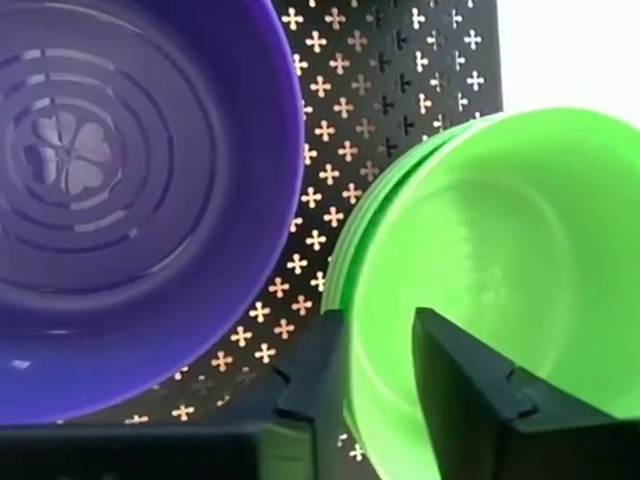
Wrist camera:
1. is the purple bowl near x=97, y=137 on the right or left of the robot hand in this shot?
Left.
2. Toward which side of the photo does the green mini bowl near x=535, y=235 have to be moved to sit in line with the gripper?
Left.
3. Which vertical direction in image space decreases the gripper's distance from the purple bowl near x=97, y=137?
Up.
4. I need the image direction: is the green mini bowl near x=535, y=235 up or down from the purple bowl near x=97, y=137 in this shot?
Down.
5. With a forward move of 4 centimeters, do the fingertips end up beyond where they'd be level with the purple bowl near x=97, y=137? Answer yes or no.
No.
